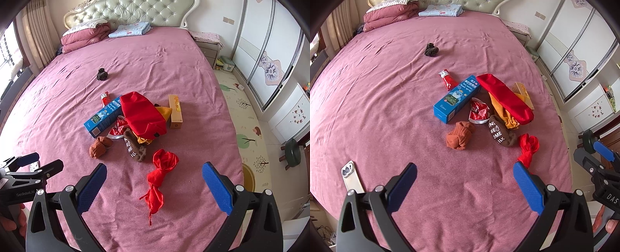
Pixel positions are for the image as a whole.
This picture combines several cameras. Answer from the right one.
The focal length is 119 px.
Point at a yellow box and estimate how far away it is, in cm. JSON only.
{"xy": [524, 94], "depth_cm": 36.3}
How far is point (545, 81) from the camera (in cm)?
137.9
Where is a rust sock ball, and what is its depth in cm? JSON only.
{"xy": [460, 135], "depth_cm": 25.9}
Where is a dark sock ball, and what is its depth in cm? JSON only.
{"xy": [431, 50], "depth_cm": 39.7}
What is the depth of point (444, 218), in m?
0.217
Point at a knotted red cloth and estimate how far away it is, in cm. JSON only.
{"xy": [528, 148], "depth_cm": 28.2}
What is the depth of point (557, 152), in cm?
33.7
